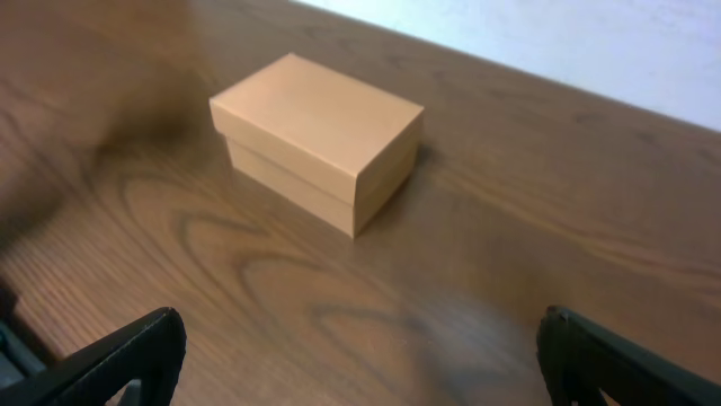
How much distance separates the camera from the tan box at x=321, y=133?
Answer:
0.364m.
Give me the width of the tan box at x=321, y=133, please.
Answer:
0.217m.
